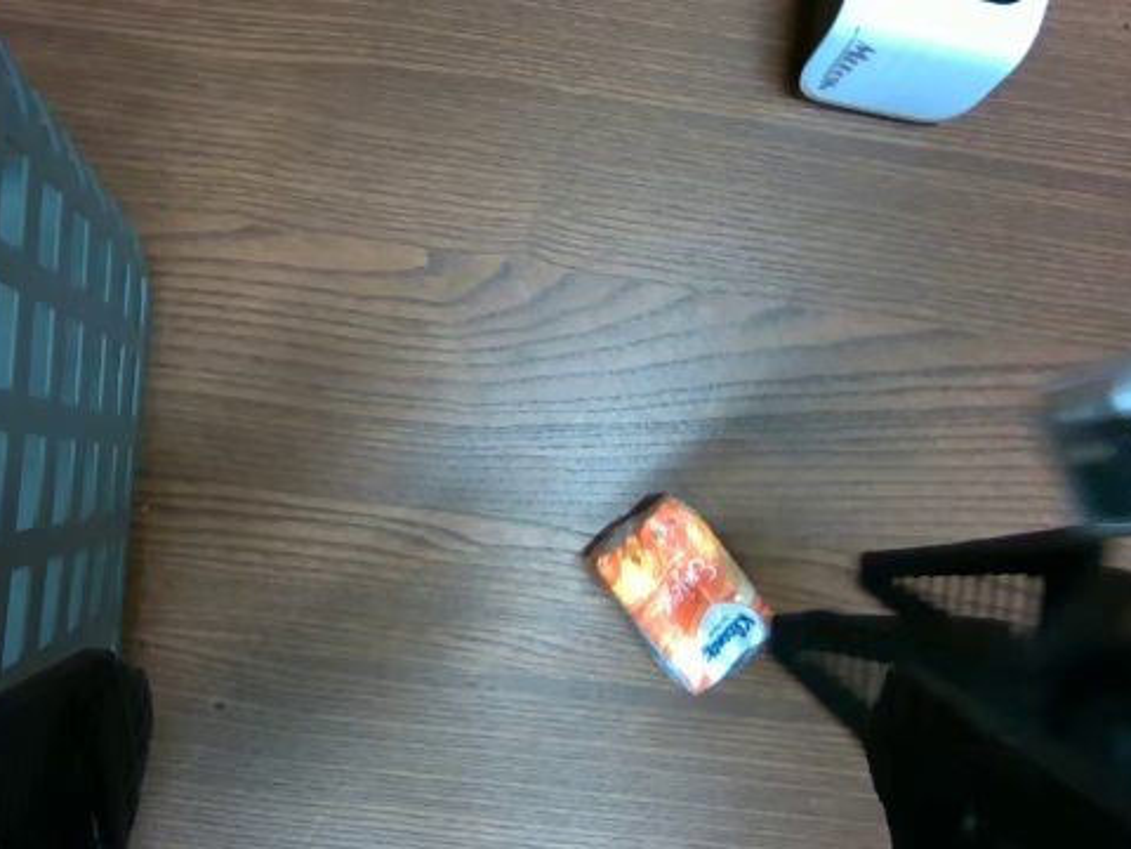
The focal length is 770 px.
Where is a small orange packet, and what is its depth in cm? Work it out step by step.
Location: (679, 586)
Opposite edges: (627, 516), (739, 669)
Apparent size = sqrt((739 - 627)^2 + (669 - 516)^2) = 190 px
Real size: about 8.4 cm
Distance = focal length * real size / apparent size = 770 * 8.4 / 190 = 34.0 cm
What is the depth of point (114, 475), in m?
0.292
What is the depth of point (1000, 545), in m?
0.255
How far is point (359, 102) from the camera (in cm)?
36.7
